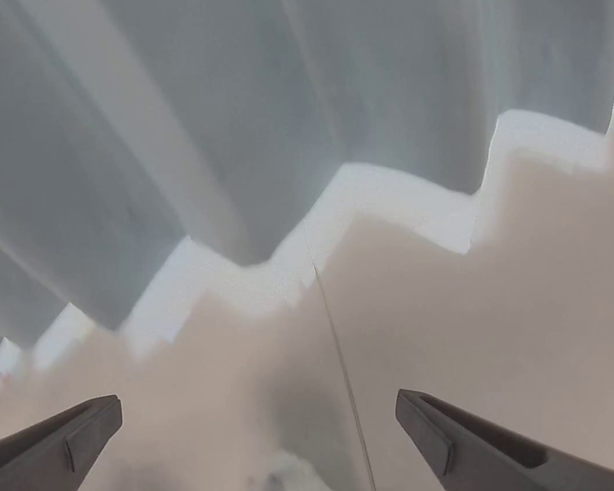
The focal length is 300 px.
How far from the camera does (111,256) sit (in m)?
0.264

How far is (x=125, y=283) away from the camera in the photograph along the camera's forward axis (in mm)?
282

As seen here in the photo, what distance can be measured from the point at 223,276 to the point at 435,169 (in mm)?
244

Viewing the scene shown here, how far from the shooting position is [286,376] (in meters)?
0.233

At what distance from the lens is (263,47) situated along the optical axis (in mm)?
200

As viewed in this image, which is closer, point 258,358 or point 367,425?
point 367,425

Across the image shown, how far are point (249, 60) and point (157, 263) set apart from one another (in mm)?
235

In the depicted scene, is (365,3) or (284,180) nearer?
(365,3)

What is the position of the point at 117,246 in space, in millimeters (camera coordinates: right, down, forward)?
(-192, 1, 268)

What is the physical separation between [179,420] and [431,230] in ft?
0.965

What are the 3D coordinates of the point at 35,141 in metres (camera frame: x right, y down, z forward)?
(-0.223, -0.090, 0.181)

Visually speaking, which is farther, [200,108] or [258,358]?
[258,358]

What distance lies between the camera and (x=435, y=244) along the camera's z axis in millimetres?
277

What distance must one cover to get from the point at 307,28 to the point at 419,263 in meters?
0.222

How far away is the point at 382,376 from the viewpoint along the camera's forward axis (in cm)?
21.3

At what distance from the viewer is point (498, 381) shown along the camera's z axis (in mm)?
182

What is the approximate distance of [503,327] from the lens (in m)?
0.205

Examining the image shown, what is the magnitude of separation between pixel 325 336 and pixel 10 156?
0.306 meters

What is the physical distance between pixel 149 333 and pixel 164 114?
24.6cm

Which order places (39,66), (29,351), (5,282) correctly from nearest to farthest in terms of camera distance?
1. (39,66)
2. (5,282)
3. (29,351)

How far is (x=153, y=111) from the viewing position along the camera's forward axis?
6.12 inches

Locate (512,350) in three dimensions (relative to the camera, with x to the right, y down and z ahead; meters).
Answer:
(0.152, 0.074, 0.191)

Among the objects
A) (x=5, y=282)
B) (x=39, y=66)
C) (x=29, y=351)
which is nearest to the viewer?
(x=39, y=66)
